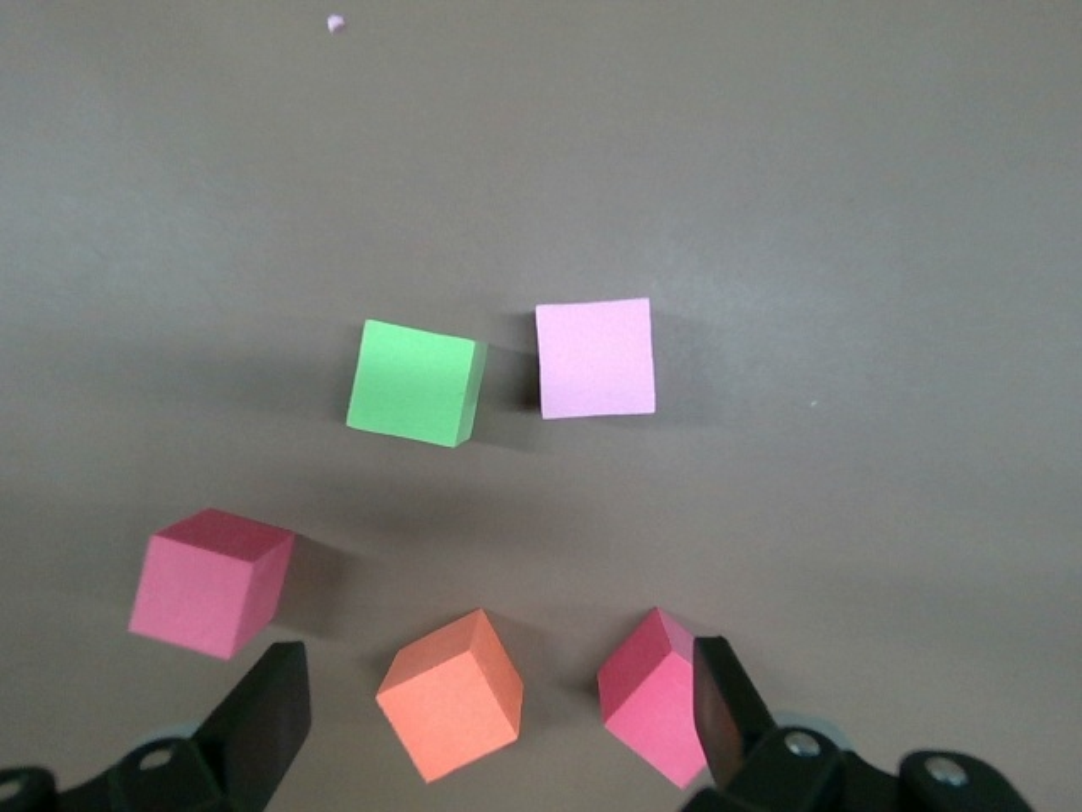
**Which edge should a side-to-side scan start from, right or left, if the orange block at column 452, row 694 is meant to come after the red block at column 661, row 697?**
Right.

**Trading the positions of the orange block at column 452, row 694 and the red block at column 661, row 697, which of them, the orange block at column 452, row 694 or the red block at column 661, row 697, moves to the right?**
The orange block.

